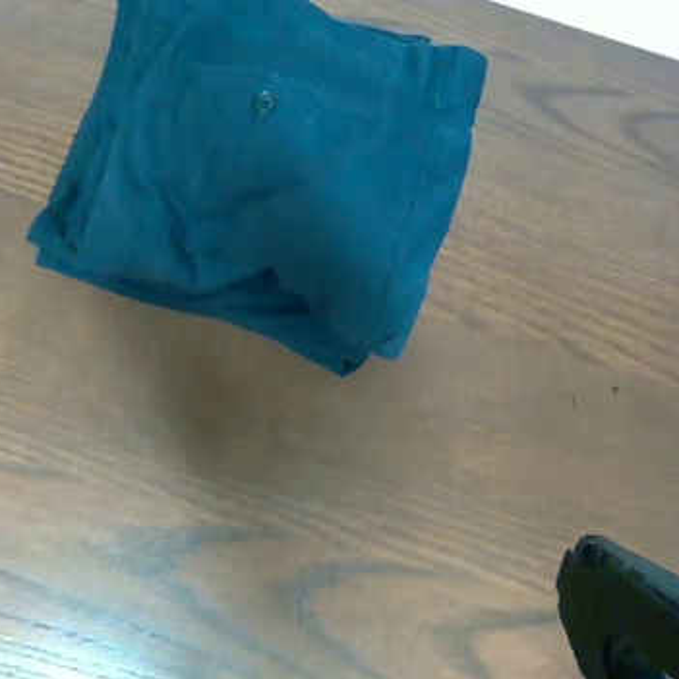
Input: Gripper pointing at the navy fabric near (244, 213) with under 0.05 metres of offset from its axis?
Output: Yes
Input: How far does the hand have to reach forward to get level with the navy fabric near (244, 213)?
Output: Approx. 12.9 inches.
